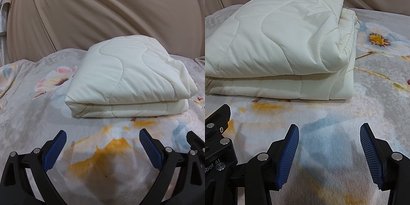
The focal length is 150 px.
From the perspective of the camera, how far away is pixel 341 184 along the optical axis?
0.122 meters

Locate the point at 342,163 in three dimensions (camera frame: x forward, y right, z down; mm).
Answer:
(138, 33, 62)

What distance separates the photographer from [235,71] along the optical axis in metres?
0.173

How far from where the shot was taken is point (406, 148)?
137mm

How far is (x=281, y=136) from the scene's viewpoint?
6.55 inches

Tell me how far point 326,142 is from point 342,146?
1.8 centimetres

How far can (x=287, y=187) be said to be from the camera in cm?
12.5

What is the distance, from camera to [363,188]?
11.6 centimetres

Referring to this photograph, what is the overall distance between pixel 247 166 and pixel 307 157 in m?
0.083

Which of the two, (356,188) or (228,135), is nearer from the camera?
(356,188)

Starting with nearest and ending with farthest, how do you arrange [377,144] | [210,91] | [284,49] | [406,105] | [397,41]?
[377,144] < [284,49] < [406,105] < [210,91] < [397,41]

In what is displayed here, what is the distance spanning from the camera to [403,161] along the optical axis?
0.065 m

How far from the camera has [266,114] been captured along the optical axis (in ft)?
0.630

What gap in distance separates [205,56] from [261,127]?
0.134 m

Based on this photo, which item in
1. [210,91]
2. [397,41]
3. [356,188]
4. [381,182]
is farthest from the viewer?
[397,41]

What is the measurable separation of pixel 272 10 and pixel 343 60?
13.0 centimetres

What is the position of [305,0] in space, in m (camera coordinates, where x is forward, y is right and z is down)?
(0.189, -0.008, -0.153)

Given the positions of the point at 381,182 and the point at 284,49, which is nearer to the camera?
the point at 381,182

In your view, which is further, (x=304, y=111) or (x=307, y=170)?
(x=304, y=111)

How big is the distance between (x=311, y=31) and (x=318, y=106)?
0.311 ft

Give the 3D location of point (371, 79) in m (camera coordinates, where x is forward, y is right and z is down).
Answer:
(0.226, 0.103, -0.036)

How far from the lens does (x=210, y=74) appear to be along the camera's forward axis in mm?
183

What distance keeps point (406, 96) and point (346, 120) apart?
0.111 metres
